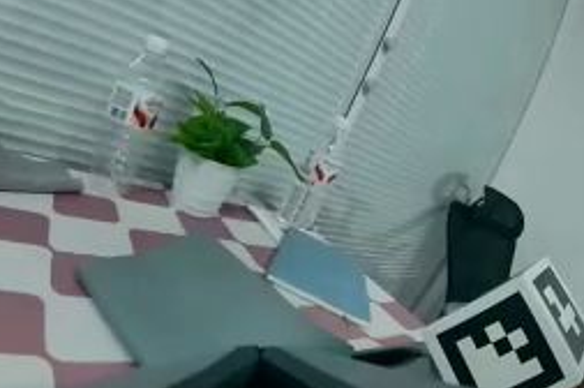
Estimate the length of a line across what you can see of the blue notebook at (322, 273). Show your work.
Real size ~ 15.2 cm
Edge pixels: (278, 252), (367, 295)
Apparent size = sqrt((367 - 278)**2 + (295 - 252)**2) = 99 px
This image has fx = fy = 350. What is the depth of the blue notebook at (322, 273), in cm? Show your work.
Distance from the camera = focal length * real size / apparent size = 350 * 15.2 / 99 = 53.7 cm
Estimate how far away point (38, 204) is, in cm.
37.6
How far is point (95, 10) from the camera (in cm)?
45.1
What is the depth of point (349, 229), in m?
1.005
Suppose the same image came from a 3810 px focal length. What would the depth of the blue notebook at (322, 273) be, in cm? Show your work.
Distance from the camera = focal length * real size / apparent size = 3810 * 15.2 / 99 = 585.0 cm
